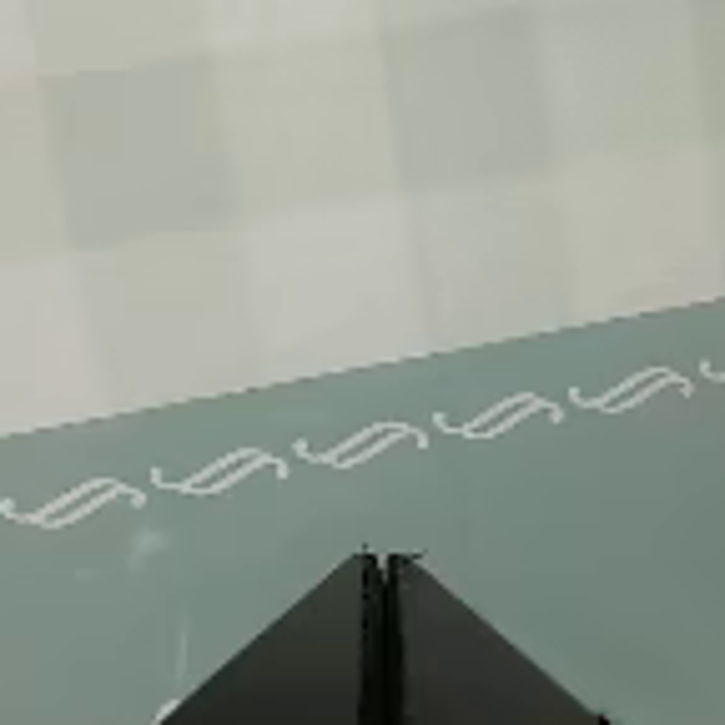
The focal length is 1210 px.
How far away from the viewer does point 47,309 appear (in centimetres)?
28.3

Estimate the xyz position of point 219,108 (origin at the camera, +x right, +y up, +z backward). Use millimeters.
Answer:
(-33, 59, -286)

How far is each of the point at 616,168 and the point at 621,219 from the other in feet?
0.04

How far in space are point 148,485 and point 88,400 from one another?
25mm

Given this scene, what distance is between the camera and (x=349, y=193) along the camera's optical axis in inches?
11.50

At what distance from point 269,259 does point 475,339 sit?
0.178 ft

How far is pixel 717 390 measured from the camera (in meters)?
0.31

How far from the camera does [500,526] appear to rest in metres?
0.30

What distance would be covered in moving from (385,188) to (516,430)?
68 mm

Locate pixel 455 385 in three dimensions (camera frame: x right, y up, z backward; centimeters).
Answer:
(2.3, -0.6, -29.9)

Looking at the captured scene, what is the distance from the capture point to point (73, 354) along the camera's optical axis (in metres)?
0.28

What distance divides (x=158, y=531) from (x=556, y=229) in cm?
12.2

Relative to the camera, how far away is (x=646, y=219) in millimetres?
304

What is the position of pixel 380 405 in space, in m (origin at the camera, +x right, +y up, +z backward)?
(0.004, -0.011, -0.296)

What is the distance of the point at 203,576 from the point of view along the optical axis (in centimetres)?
29.2

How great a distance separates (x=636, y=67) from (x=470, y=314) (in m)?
0.07

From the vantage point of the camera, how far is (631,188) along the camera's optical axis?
0.993 feet

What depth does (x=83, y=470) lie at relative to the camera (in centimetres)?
28.7
